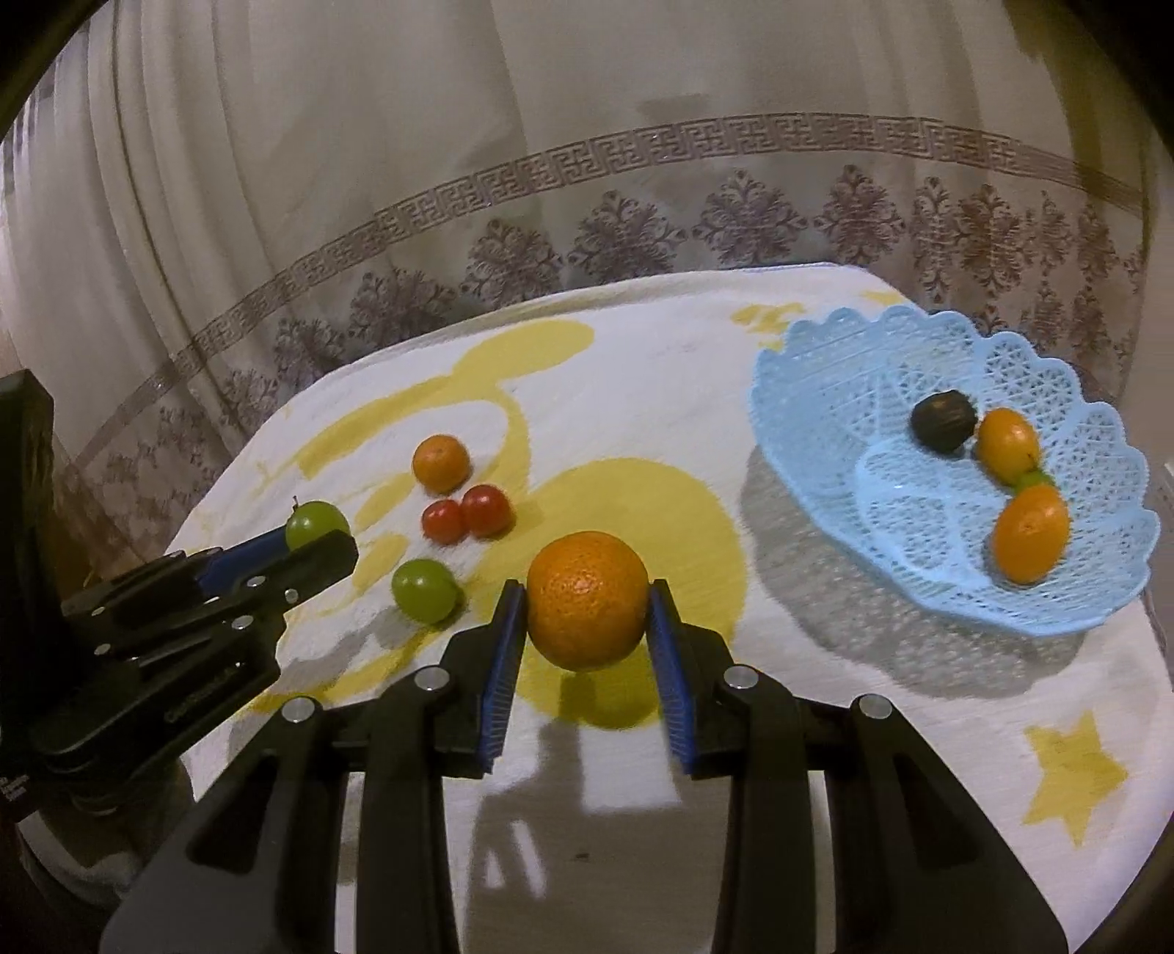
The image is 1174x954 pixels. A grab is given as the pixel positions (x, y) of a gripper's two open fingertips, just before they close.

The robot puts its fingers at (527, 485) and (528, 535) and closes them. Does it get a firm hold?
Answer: No

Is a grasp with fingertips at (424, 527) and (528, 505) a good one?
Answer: Yes

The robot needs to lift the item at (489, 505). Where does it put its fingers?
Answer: [[429, 559], [522, 500]]

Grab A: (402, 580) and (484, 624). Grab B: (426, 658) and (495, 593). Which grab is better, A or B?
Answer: A

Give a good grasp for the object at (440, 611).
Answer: [[405, 632], [467, 570]]

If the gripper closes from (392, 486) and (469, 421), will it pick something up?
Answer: No

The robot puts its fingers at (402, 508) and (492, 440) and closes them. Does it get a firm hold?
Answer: Yes

